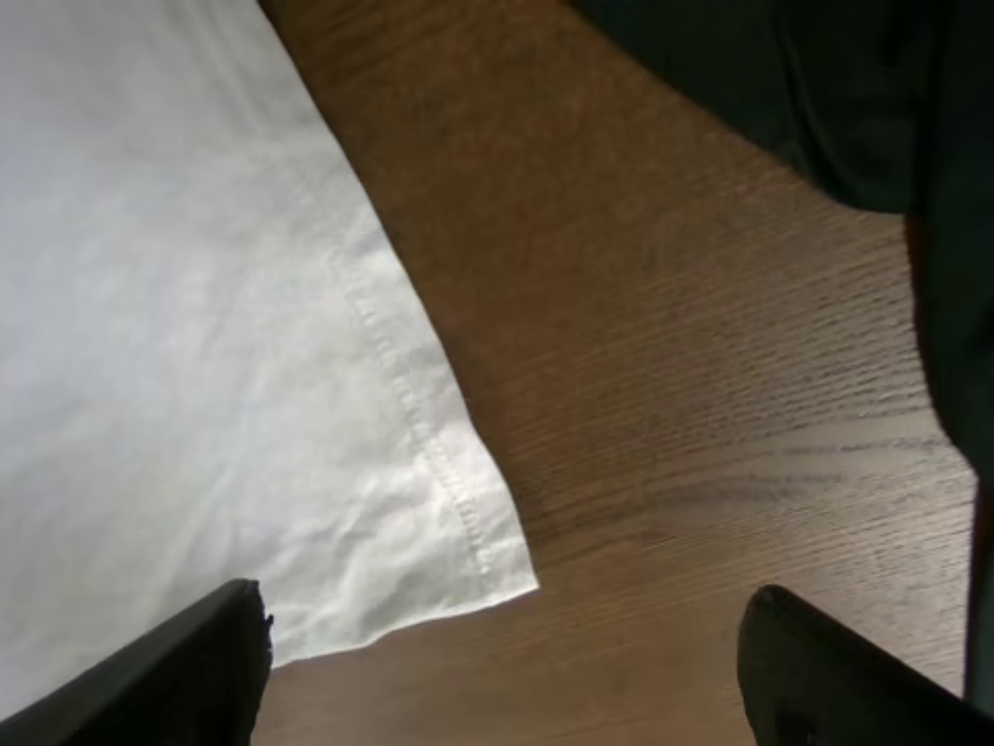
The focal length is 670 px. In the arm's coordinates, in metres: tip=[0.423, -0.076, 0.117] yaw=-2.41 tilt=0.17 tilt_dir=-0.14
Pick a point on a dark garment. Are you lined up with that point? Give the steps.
Dark garment: at (972, 112)
Where the gripper would land: (548, 367)
Gap right in the picture ~ 0.106 m
Gap up in the picture ~ 0.075 m
Picture right, in the arm's axes = (cos(yaw), sin(yaw)) = (cos(-2.41), sin(-2.41)) = (-0.744, -0.668)
Picture up, in the arm's axes = (-sin(yaw), cos(yaw)) = (0.668, -0.744)
Move = gap right * picture right + gap up * picture up = 0.106 * (-0.744, -0.668) + 0.075 * (0.668, -0.744) = (-0.029, -0.127) m
Target = tip + move = (0.423, -0.076) + (-0.029, -0.127) = (0.394, -0.203) m
Length of the move = sqrt((-0.029)**2 + (-0.127)**2) = 0.130 m
Lined up (within 0.02 m)? 0.130 >= 0.02, so no
